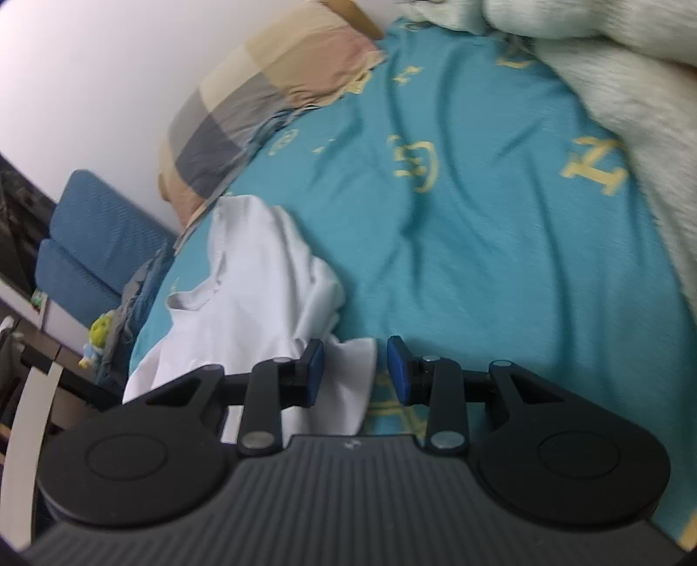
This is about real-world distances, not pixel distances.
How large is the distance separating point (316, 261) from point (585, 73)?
0.196 m

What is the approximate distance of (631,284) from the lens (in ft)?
0.330

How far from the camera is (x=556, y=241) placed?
140 millimetres

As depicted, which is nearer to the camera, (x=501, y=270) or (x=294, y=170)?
(x=501, y=270)

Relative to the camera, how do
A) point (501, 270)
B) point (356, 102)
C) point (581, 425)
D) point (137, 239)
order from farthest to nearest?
1. point (137, 239)
2. point (356, 102)
3. point (501, 270)
4. point (581, 425)

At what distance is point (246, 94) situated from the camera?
66.9 cm

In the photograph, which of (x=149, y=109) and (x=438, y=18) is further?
(x=149, y=109)

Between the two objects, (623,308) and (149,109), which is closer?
(623,308)

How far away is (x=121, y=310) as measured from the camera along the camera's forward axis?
833 millimetres

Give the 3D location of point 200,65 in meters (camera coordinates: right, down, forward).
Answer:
(-0.482, -0.642, 0.780)

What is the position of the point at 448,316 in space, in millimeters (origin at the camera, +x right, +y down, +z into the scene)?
(49, 23, 163)

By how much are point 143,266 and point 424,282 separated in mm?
1188

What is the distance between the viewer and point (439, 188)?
0.233m

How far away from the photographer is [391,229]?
0.743 ft

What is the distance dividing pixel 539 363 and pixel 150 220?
130.0cm

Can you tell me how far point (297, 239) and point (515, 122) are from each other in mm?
188

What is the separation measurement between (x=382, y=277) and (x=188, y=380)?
0.468 feet

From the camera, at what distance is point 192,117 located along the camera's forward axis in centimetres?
72.0

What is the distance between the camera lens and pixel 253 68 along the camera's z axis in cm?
66.3

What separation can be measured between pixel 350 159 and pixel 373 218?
0.133 m

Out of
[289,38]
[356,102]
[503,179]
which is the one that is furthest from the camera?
[289,38]

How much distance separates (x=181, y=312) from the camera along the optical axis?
15.11 inches

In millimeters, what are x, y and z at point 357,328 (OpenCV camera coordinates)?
(1, 34, 190)
